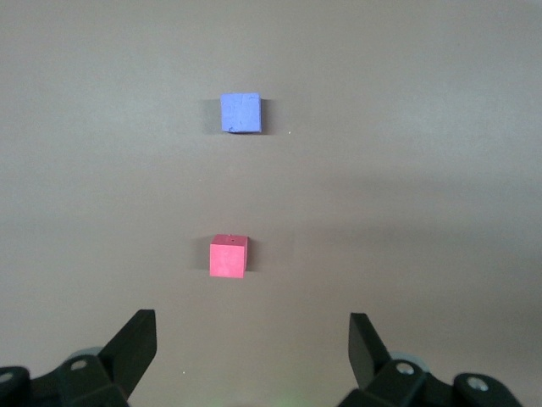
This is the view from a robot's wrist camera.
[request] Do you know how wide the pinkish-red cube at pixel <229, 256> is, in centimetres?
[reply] 7 cm.
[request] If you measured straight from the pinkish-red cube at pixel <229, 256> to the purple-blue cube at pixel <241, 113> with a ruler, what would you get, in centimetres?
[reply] 24 cm.
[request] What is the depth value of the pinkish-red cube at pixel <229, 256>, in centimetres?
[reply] 57 cm.
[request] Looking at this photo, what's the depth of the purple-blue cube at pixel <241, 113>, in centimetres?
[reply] 53 cm.
